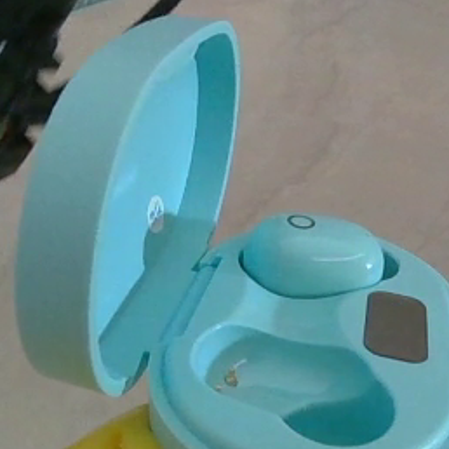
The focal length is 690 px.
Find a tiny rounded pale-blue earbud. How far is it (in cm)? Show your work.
Pixel: (303, 256)
Edge pixels: (242, 256), (383, 256)
Size in the image = 383 − 242 = 141 px
Actual size ≈ 2.1 cm
Depth = focal length × actual size ÷ size in the image = 690 × 2.1 ÷ 141 = 10.3 cm
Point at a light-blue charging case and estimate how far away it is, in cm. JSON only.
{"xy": [310, 446], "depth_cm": 6.9}
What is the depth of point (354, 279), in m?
0.099
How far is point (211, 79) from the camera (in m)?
0.105
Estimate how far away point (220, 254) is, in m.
0.103
